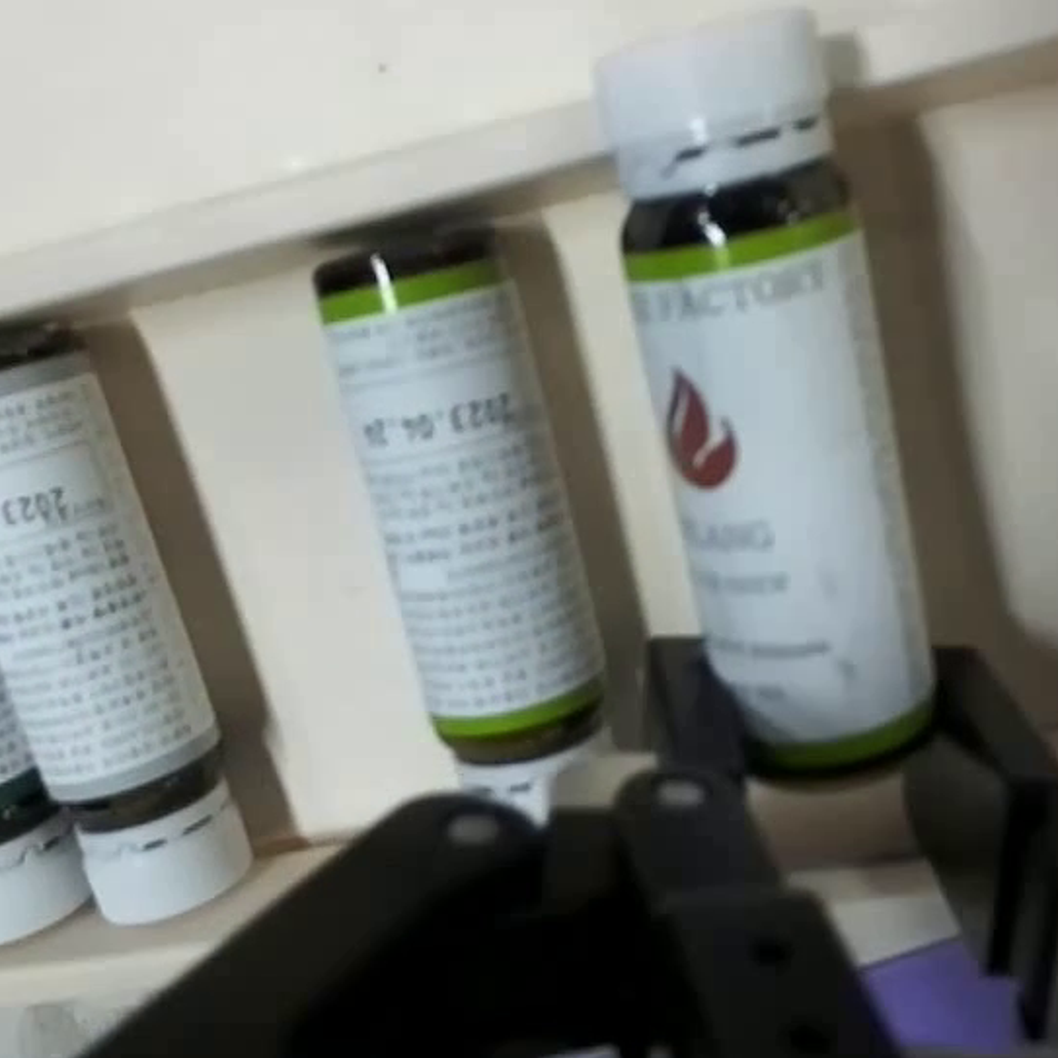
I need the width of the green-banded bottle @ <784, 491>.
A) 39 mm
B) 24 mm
B)
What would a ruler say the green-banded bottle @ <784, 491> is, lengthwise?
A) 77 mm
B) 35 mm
A)
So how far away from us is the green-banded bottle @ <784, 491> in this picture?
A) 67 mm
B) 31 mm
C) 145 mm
C)
